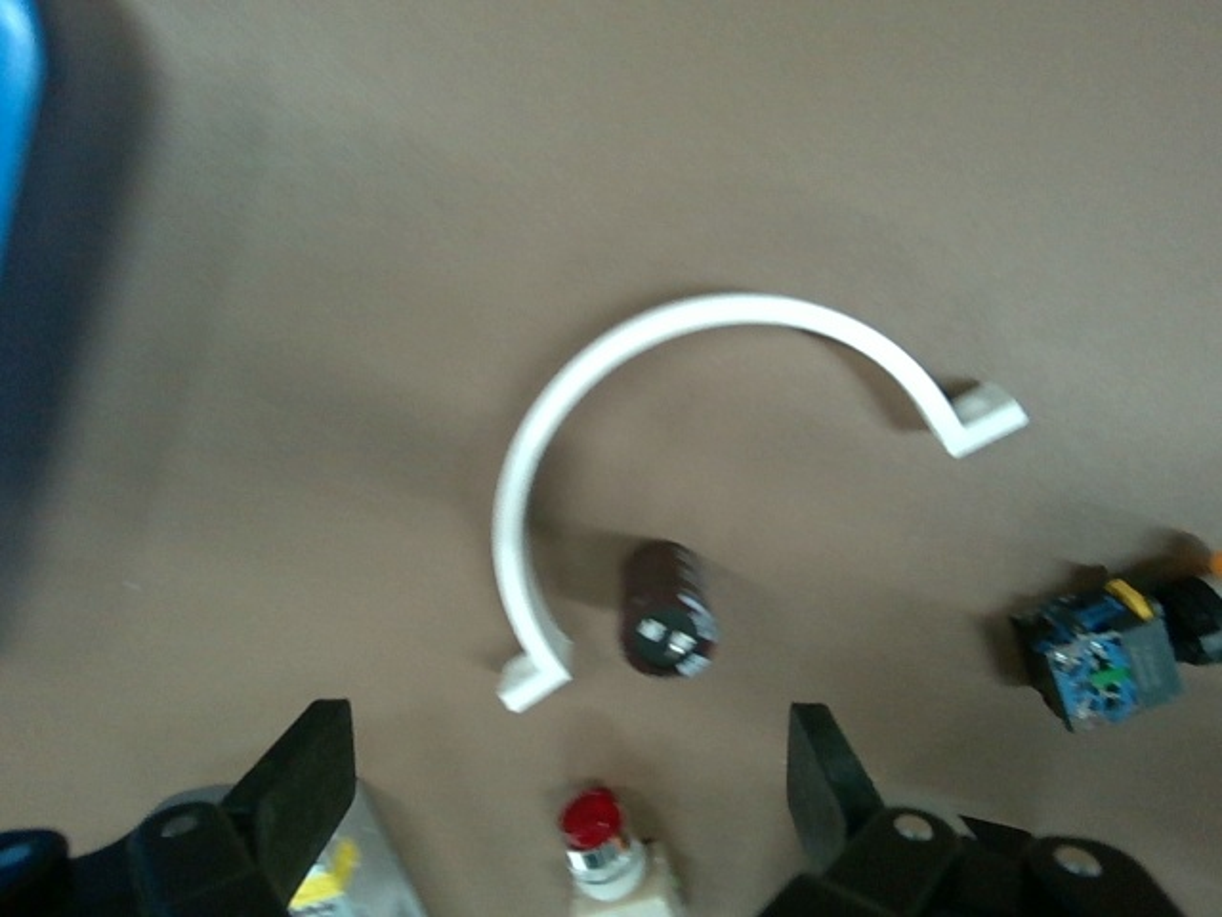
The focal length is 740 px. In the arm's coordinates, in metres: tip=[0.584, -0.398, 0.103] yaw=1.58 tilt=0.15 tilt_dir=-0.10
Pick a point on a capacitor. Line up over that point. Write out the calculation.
Capacitor: pixel (669, 629)
Spot straight below the gripper: (593, 568)
Error right in the image ≈ 0.025 m
Error up in the image ≈ -0.001 m
Image right, in the arm's axes = (cos(yaw), sin(yaw)) = (cos(1.58), sin(1.58)) = (-0.009, 1.000)
Image up, in the arm's axes = (-sin(yaw), cos(yaw)) = (-1.000, -0.009)
Move = error right × image right + error up × image up = 0.025 × (-0.009, 1.000) + (-0.001) × (-1.000, -0.009) = (0.001, 0.025) m
Target = tip + move = (0.584, -0.398) + (0.001, 0.025) = (0.585, -0.373) m
Length of the move = √(0.001² + 0.025²) = 0.025 m
Lined up before the move (within 0.02 m)? 0.025 ≥ 0.02, so no
